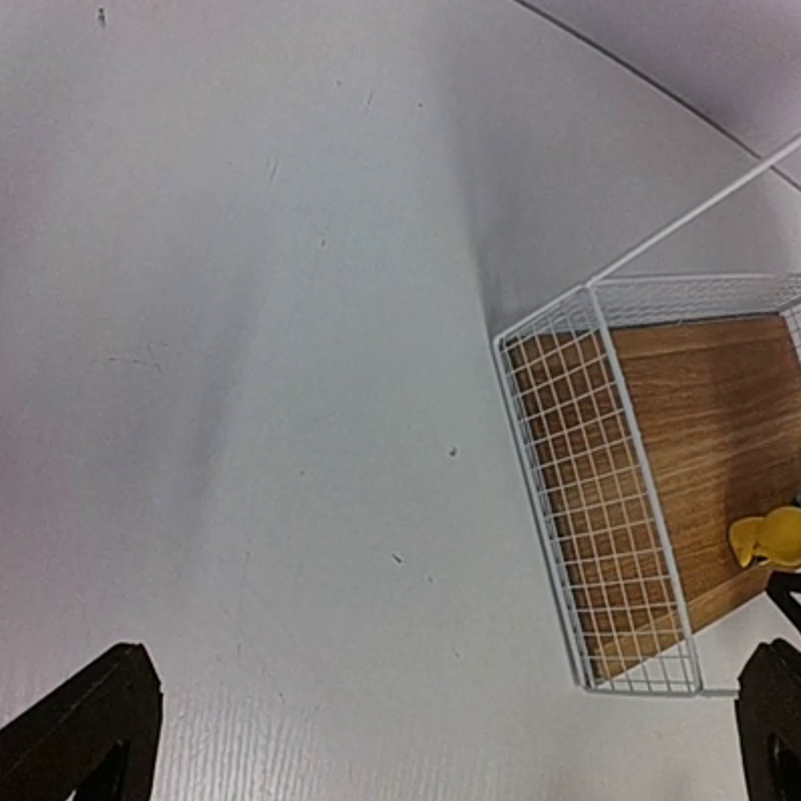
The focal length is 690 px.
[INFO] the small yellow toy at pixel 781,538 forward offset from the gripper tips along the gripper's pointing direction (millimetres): 224
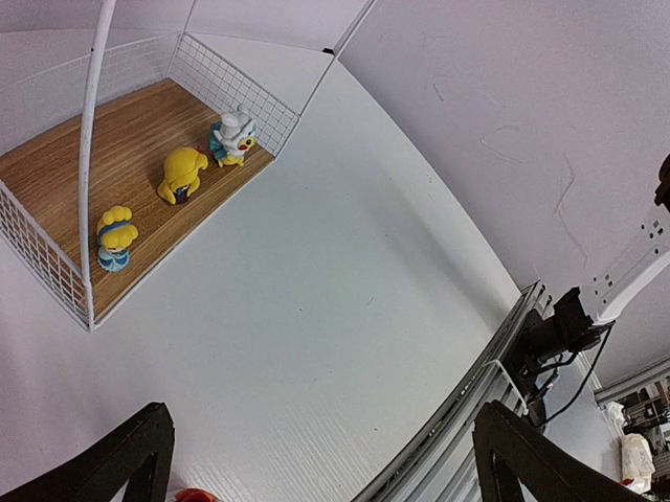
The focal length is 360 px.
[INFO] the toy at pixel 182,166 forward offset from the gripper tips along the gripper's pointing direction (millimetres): 223
